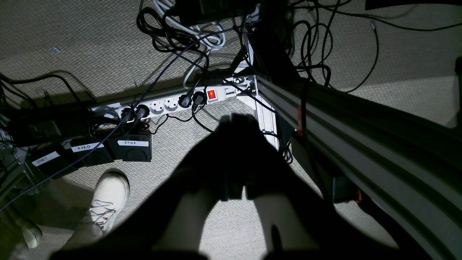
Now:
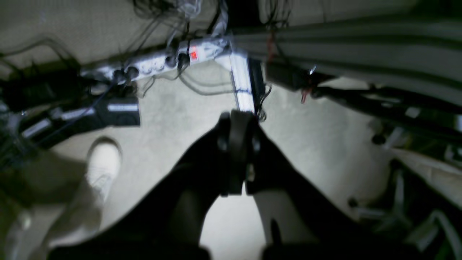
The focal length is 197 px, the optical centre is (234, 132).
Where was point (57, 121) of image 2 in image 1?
[67, 152]
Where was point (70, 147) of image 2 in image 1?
[79, 176]
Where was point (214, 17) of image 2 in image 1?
[239, 51]
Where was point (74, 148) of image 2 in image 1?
[84, 177]
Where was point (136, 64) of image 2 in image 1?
[148, 101]
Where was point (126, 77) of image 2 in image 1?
[135, 116]
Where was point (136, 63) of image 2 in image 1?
[148, 101]
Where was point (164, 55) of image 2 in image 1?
[178, 94]
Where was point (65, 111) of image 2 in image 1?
[75, 143]
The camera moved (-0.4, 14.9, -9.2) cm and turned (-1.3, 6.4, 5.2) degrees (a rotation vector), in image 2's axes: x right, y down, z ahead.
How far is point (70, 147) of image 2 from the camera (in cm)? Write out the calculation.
Same point in image 1: (79, 176)
Lens distortion: small
With the camera's turn undone = (79, 176) rotated by (1.3, -6.4, -5.2) degrees = (46, 192)
Shift in y = 192 − 147 = 45 px
Pixels from centre = 192 − 132 = 60 px
Depth = (focal length × move down − pixels from centre × move ahead) ÷ shift = (197 × 14.9 − 60 × (-9.2)) ÷ 45 = (2935.3 − (-552)) ÷ 45 = 3487.3 ÷ 45 = 77.5 cm
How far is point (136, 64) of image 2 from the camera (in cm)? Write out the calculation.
Same point in image 1: (148, 101)
Lens distortion: small
With the camera's turn undone = (148, 101) rotated by (1.3, -6.4, -5.2) degrees = (117, 104)
Shift in y = 104 − 64 = 40 px
Pixels from centre = 104 − 132 = -28 px
Depth = (focal length × move down − pixels from centre × move ahead) ÷ shift = (197 × 14.9 − (-28) × (-9.2)) ÷ 40 = (2935.3 − 257.6) ÷ 40 = 2677.7 ÷ 40 = 66.9 cm
